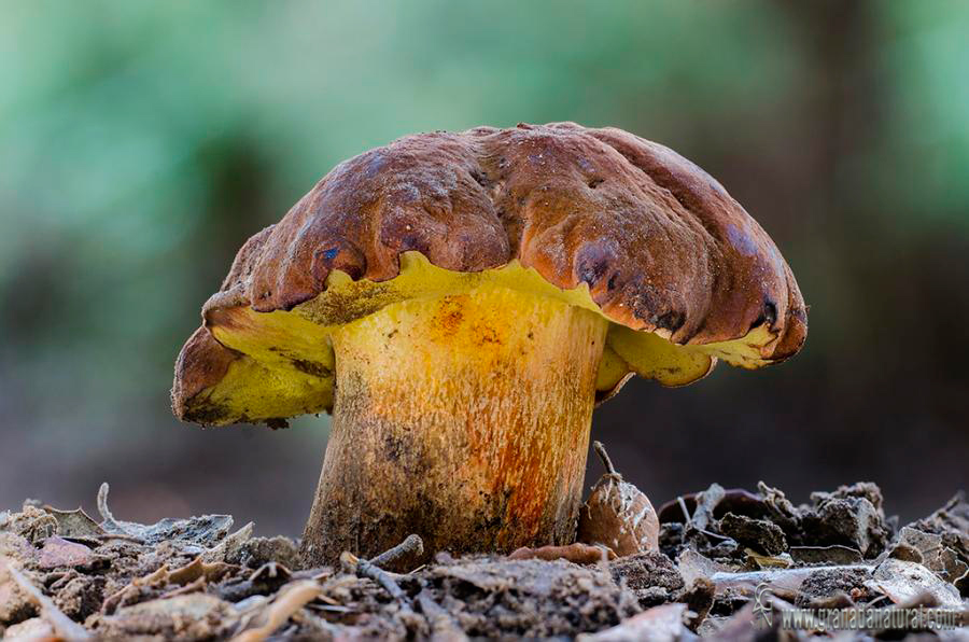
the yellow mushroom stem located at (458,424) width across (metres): 0.049
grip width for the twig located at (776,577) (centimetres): 0.3
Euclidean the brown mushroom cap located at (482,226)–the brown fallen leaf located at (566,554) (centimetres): 5.1
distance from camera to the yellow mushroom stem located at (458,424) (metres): 0.225
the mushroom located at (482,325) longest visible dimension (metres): 0.102
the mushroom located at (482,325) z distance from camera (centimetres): 22.6
